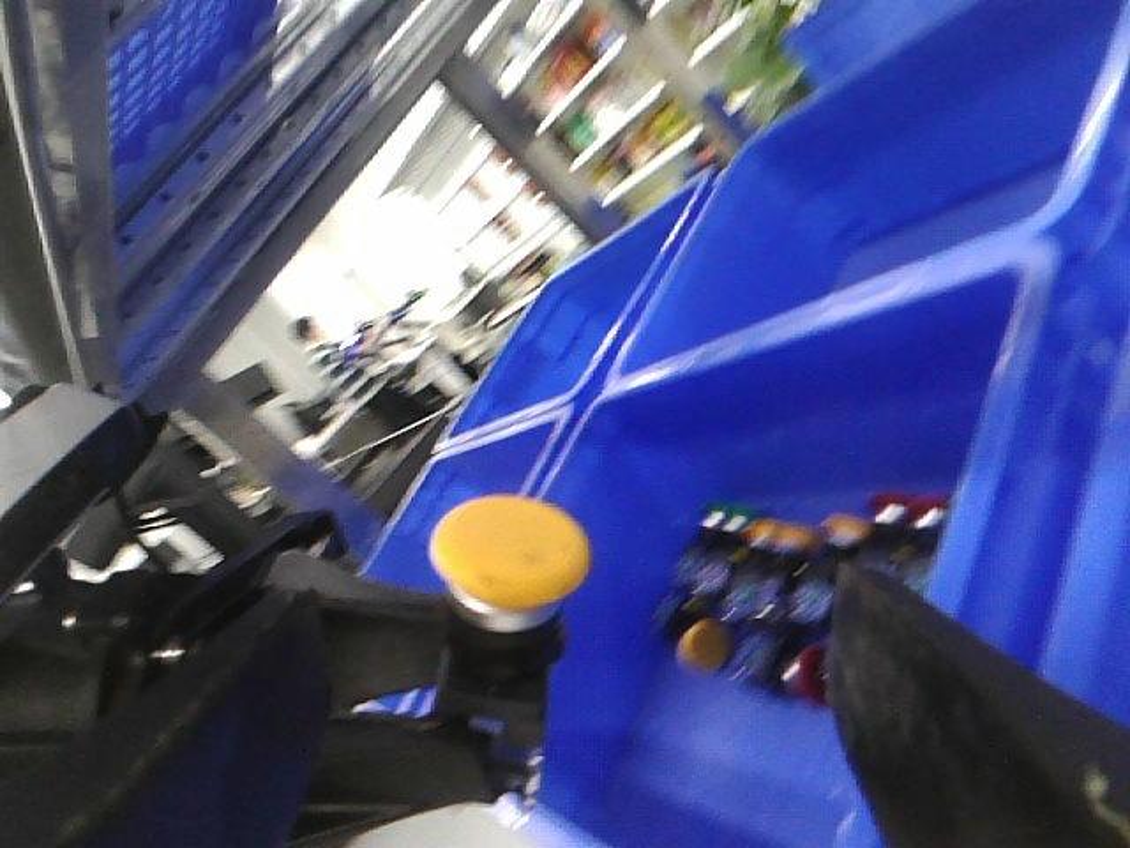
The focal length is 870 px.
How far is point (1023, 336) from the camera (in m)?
0.362
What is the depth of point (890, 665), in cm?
9.7
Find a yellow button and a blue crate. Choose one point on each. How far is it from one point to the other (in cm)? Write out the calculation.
Yellow button: at (507, 548), depth ≈ 20.3 cm
Blue crate: at (571, 334), depth ≈ 122.8 cm
Offset in the image plane ≈ 13.5 cm
Depth offset = 122.8 - 20.3 = 102.5 cm
Total distance = sqrt(offset in the image plane^2 + depth offset^2) = sqrt(13.5^2 + 102.5^2) = 103.4 cm
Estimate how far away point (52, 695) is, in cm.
21.9
